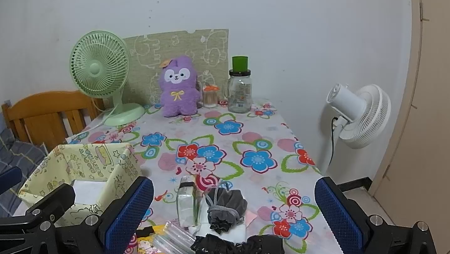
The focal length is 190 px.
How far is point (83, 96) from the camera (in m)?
0.648
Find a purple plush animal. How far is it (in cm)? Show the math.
Position in the image: (180, 96)
Opposite edges: (162, 90), (196, 83)
Span in the image = √((196 - 162)² + (90 - 83)²) = 35 px
True span ≈ 12.1 cm
Depth = focal length · true span / span in the image = 190 · 12.1 / 35 = 65.7 cm
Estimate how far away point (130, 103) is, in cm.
70.1
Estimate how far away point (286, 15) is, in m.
0.663
